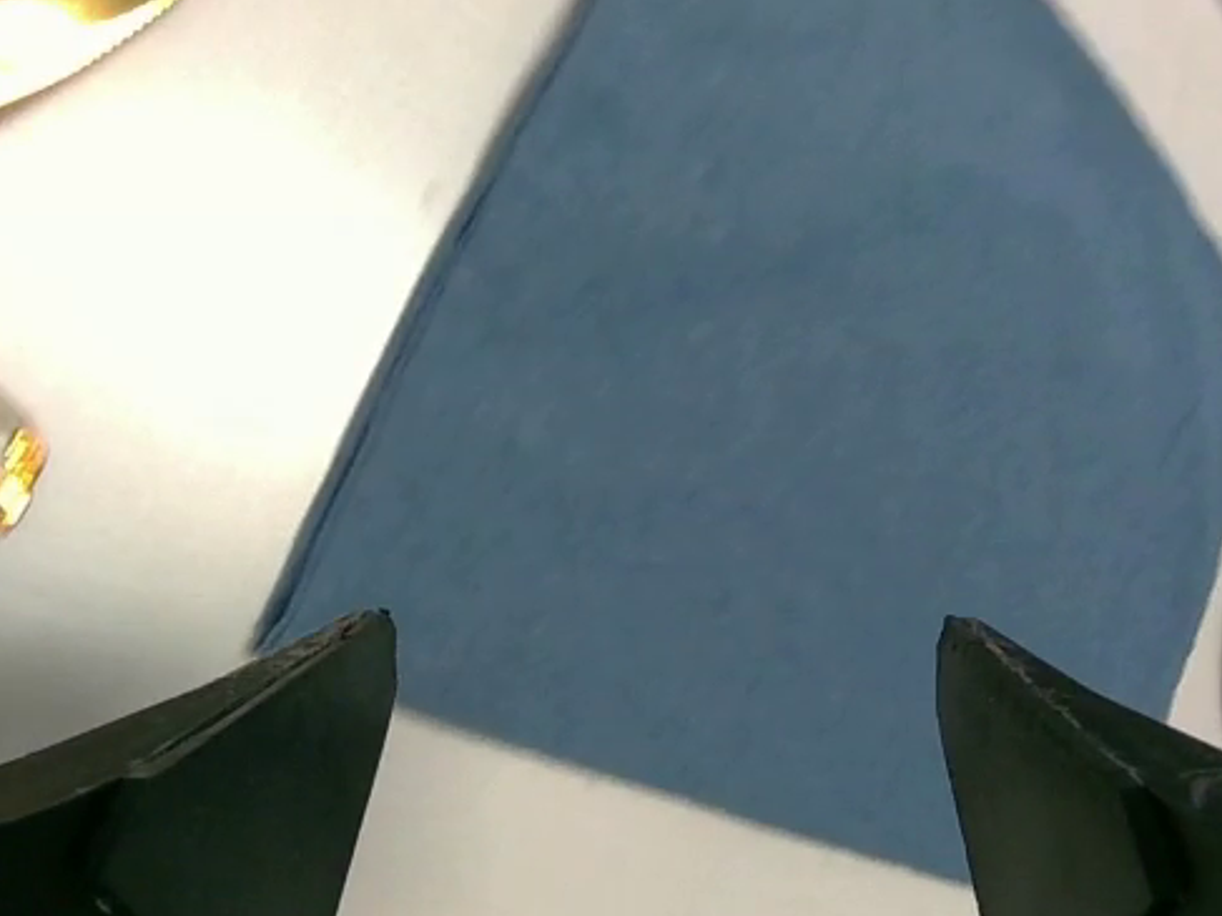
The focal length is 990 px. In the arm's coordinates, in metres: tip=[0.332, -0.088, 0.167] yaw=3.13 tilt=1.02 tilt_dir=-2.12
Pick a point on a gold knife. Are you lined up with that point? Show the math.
Gold knife: at (63, 28)
Where the gripper would land if lowered vertically: (322, 559)
Offset right in the image ~ -0.056 m
Offset up in the image ~ 0.124 m
Image right, in the arm's axes = (cos(yaw), sin(yaw)) = (cos(3.13), sin(3.13)) = (-1.000, 0.012)
Image up, in the arm's axes = (-sin(yaw), cos(yaw)) = (-0.012, -1.000)
Move = offset right * image right + offset up * image up = -0.056 * (-1.000, 0.012) + 0.124 * (-0.012, -1.000) = (0.055, -0.125) m
Goal = tip + move = (0.332, -0.088) + (0.055, -0.125) = (0.387, -0.213) m
Distance to move = sqrt(0.055**2 + (-0.125)**2) = 0.137 m
Lined up (within 0.02 m)? 0.137 >= 0.02, so no
